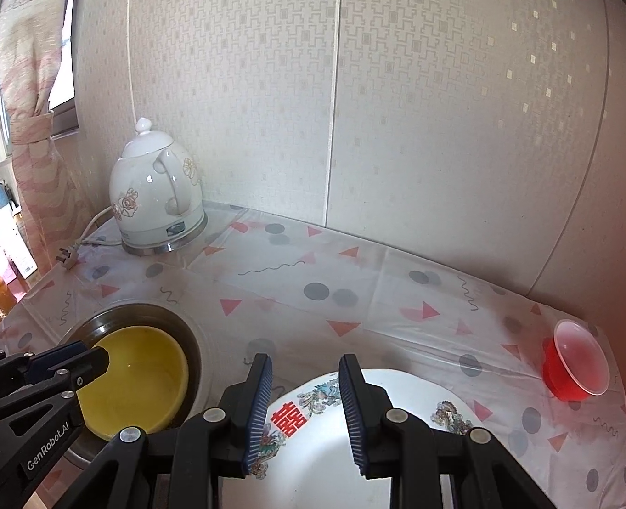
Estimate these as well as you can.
The white plate near (357, 494) and pixel (212, 468) differ in depth, and the closer of them is pixel (212, 468).
The camera is separated from pixel (205, 273) by 353 mm.
distance from pixel (402, 439) to the white plate near (357, 494) is roughly 149 mm
Taking depth into account, pixel (408, 390) and pixel (536, 330) are 268 mm apart.
